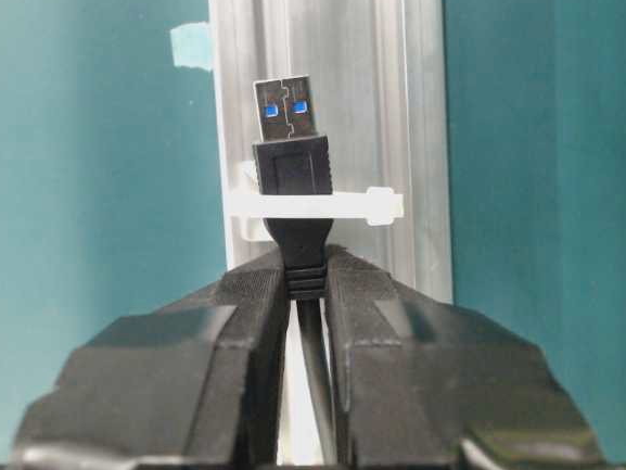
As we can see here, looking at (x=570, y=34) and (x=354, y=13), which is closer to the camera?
(x=354, y=13)

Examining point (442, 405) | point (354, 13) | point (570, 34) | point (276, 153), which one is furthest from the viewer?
point (570, 34)

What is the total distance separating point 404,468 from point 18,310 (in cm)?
16.3

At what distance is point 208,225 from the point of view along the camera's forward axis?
202 mm

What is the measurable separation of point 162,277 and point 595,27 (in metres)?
0.149

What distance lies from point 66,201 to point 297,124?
83 mm

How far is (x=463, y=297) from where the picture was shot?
0.704 ft

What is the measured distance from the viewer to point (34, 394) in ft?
0.661

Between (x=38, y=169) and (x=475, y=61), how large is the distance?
5.11 inches

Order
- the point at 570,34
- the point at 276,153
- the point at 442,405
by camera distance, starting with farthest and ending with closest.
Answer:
the point at 570,34
the point at 276,153
the point at 442,405

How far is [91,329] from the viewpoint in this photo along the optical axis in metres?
0.202

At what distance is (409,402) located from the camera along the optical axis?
7.3cm

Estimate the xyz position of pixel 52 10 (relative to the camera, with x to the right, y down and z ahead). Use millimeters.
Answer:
(-71, -61, 193)

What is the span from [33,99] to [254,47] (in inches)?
2.52

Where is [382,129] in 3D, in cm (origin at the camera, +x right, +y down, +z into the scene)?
(1.8, -2.8, 18.7)

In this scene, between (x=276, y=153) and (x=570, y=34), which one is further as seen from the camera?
(x=570, y=34)

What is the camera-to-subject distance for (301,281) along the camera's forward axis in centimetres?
15.1

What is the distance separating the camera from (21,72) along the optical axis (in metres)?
0.194

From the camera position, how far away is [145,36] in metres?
0.196

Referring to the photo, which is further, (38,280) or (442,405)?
(38,280)

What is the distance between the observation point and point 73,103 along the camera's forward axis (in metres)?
0.196

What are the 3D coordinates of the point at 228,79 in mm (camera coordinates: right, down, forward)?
(-22, -41, 185)
